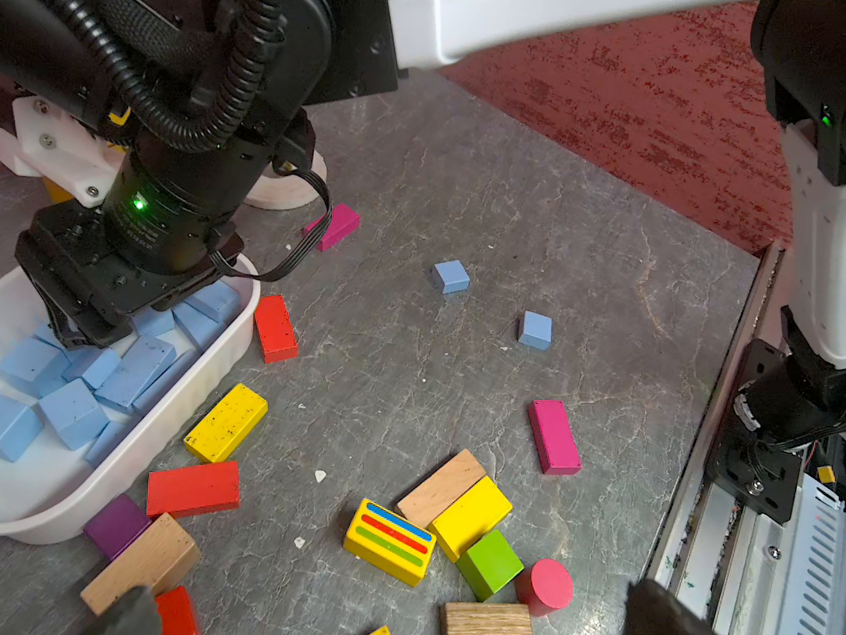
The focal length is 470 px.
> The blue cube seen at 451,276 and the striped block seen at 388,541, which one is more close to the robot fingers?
I'd say the striped block.
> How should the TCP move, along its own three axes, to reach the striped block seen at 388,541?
It's 0.2 centimeters left, 17.3 centimeters down and 16.5 centimeters forward in the gripper's frame.
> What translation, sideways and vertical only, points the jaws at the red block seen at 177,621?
Translate 12.5 centimeters left and 17.6 centimeters down.
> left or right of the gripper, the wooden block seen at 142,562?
Left, no doubt.
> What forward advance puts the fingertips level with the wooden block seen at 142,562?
About 13.9 centimeters, forward only.
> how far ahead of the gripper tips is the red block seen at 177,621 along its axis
11.4 centimeters more.
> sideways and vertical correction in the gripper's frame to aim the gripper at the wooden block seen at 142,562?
The sideways and vertical offset from the gripper's axis to the wooden block seen at 142,562 is 15.3 centimeters left and 15.9 centimeters down.
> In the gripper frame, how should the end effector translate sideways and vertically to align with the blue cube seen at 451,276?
The sideways and vertical offset from the gripper's axis to the blue cube seen at 451,276 is 6.3 centimeters right and 8.4 centimeters down.
